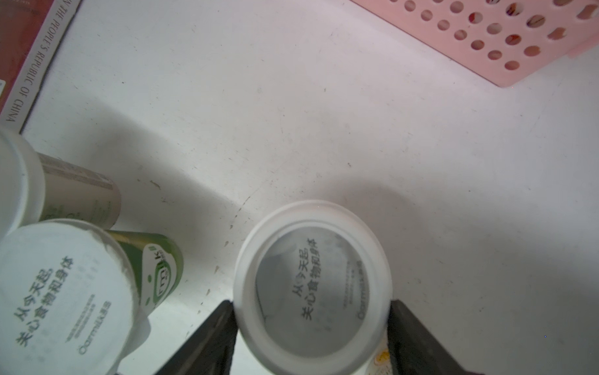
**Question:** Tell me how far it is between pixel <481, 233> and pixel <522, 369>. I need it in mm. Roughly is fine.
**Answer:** ~95mm.

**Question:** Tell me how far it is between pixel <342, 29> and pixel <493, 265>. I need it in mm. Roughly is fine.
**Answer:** ~217mm.

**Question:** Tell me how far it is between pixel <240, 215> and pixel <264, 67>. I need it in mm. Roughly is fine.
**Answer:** ~115mm.

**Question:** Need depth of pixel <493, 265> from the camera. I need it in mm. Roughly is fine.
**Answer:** ~165mm.

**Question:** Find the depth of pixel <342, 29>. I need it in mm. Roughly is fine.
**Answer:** ~189mm.

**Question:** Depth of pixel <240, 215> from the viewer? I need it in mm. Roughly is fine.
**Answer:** ~171mm.

